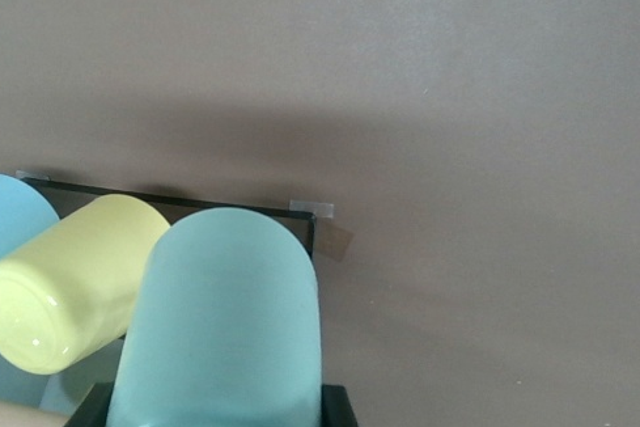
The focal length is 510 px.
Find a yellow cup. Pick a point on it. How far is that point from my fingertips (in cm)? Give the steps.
Where the fingertips would meet: at (222, 409), depth ≈ 16.4 cm
Yellow cup: at (56, 300), depth ≈ 21.1 cm
Forward = object depth - fingertip depth = 21.1 - 16.4 = 4.7 cm
Right of the fingertips ≈ -7.2 cm
Down from the fingertips ≈ -2.8 cm
Total distance = √(forward² + right² + down²) = √(4.7² + (-7.2)² + (-2.8)²) = 9.0 cm
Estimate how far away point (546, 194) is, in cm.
32.0
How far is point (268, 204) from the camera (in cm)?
35.4
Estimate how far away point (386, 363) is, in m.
0.376
